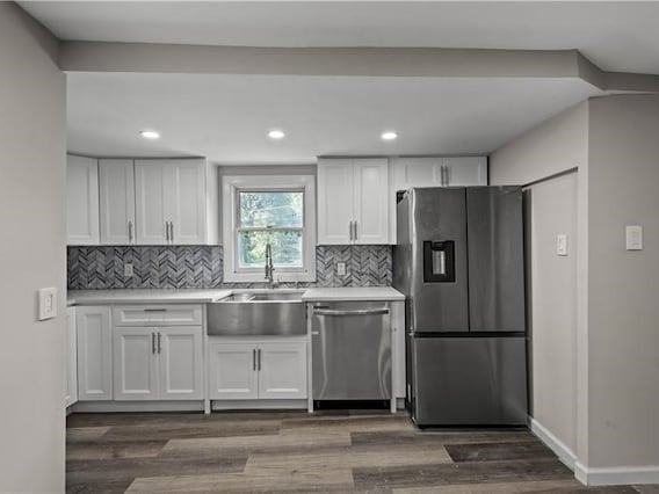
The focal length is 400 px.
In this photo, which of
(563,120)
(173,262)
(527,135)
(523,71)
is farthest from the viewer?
(173,262)

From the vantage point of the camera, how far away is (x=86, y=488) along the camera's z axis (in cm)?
219

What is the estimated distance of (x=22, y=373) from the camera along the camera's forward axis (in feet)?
4.85

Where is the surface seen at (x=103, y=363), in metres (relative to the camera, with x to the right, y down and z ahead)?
(-1.77, 0.91, 3.14)

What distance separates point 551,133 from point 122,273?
3758 millimetres

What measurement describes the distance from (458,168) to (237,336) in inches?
93.6

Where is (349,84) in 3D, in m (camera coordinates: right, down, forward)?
(0.10, -0.79, 1.95)

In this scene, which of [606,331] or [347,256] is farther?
[347,256]

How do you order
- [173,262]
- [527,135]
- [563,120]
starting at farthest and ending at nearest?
[173,262] > [527,135] > [563,120]

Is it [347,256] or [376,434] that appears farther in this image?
[347,256]

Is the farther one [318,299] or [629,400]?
[318,299]

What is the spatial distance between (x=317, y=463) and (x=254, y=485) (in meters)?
0.40

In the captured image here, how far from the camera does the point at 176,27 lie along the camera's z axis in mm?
1664

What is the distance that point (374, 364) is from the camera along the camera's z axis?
3137 mm

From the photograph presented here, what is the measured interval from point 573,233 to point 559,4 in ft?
4.32

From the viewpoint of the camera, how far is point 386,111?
7.78ft

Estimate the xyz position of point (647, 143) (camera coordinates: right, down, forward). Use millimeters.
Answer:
(1742, -568, 2196)

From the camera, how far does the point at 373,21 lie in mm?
1641

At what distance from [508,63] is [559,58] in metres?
0.24

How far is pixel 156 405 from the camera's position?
3179mm

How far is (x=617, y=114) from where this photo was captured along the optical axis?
219cm

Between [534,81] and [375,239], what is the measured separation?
189 cm

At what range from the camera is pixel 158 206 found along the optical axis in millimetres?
3564
